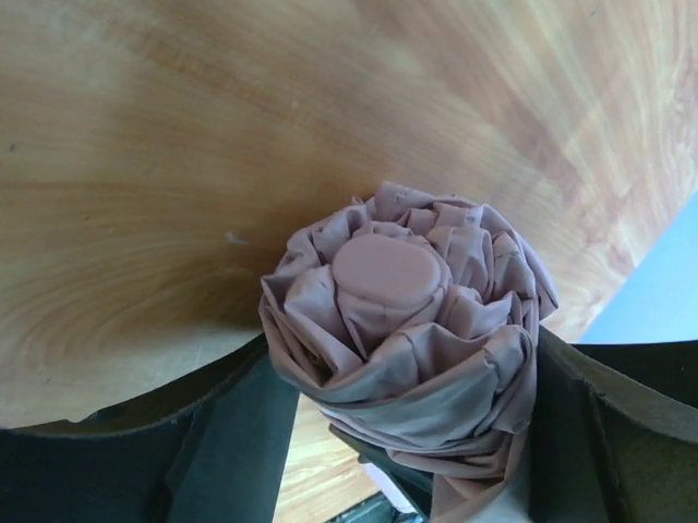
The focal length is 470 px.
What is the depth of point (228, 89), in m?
0.088
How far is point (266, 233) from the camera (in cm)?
11.8
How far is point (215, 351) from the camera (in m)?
0.131
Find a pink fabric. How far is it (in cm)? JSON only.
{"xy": [402, 313], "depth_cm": 9.7}
